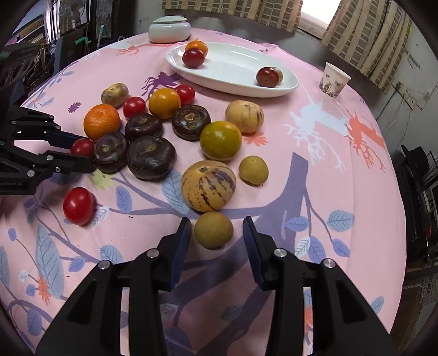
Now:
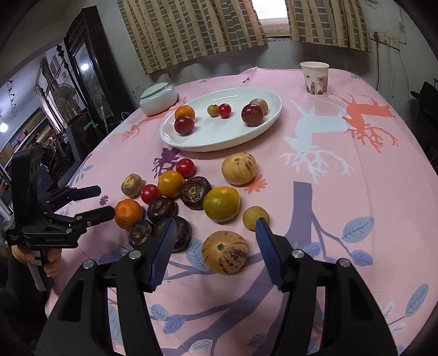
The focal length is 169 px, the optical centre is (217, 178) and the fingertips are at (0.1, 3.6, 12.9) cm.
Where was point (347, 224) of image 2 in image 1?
[333, 212]
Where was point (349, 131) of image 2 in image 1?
[348, 137]
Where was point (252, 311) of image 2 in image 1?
[230, 275]
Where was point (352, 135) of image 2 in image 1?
[349, 142]
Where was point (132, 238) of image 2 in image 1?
[97, 150]
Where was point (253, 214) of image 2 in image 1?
[256, 163]
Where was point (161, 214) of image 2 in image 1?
[144, 130]
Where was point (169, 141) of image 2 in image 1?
[174, 64]
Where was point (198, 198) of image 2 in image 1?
[193, 126]
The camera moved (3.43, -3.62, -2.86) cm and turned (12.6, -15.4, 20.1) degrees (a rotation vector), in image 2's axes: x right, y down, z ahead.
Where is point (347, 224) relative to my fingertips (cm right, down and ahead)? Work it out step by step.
Same point in image 1: (333, 212)
Lens distortion: large, but it has little effect on this depth
With the camera's turn undone = (333, 212) rotated by (-12.6, 15.4, -20.1) degrees = (441, 200)
Parallax in x = 441 − 347 = 94 px
Pixels from centre = 441 − 217 = 224 px
Depth = (focal length × move right − pixels from centre × move ahead) ÷ parallax = (169 × 3.43 − 224 × (-2.86)) ÷ 94 = (579.67 − (-640.64)) ÷ 94 = 1220.31 ÷ 94 = 13.0 cm
Right of the camera ≈ 13.4 cm
Down from the camera ≈ 4.7 cm
From the fingertips = (right, down, depth) − fingertips = (13.4, 4.7, 13.0) − (0.1, 3.6, 12.9) = (13.3, 1.1, 0.1) cm
If I closed now, would that point be between the fingertips? no
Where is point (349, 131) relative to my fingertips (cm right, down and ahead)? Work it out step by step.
Same point in image 1: (348, 137)
Lens distortion: large, but it has little effect on this depth
With the camera's turn undone = (348, 137) rotated by (-12.6, 15.4, -20.1) degrees = (404, 109)
Parallax in x = 404 − 349 = 55 px
Pixels from centre = 404 − 217 = 187 px
Depth = (focal length × move right − pixels from centre × move ahead) ÷ parallax = (169 × 3.43 − 187 × (-2.86)) ÷ 55 = (579.67 − (-534.82)) ÷ 55 = 1114.49 ÷ 55 = 20.3 cm
Right of the camera ≈ 21.6 cm
Down from the camera ≈ -7.8 cm
From the fingertips = (right, down, depth) − fingertips = (21.6, -7.8, 20.3) − (0.1, 3.6, 12.9) = (21.5, -11.4, 7.4) cm
If I closed now, would that point be between the fingertips? no
